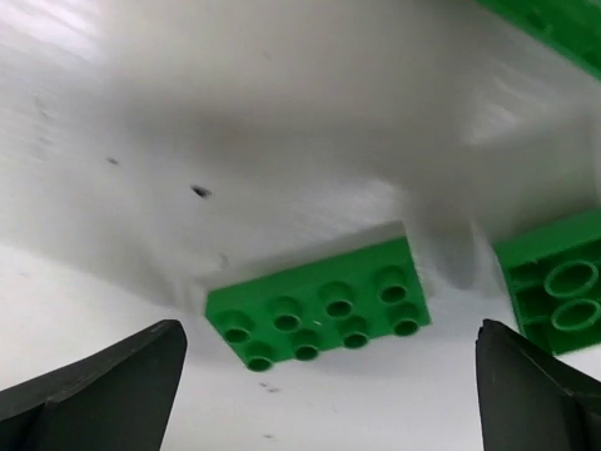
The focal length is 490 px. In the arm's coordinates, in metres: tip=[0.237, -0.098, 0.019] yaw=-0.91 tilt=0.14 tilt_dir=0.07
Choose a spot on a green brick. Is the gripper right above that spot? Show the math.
Green brick: pixel (348, 300)
Going straight down, the gripper lands at: (312, 330)
Error right in the image ~ 0.010 m
Error up in the image ~ 0.016 m
Image right, in the arm's axes = (cos(yaw), sin(yaw)) = (cos(-0.91), sin(-0.91)) = (0.614, -0.790)
Image up, in the arm's axes = (-sin(yaw), cos(yaw)) = (0.790, 0.614)
Move = error right * image right + error up * image up = 0.010 * (0.614, -0.790) + 0.016 * (0.790, 0.614) = (0.019, 0.002) m
New position = tip + move = (0.237, -0.098) + (0.019, 0.002) = (0.256, -0.096) m
Length of the move = sqrt(0.019**2 + 0.002**2) = 0.019 m
Lined up (within 0.02 m)? 0.019 < 0.02, so yes
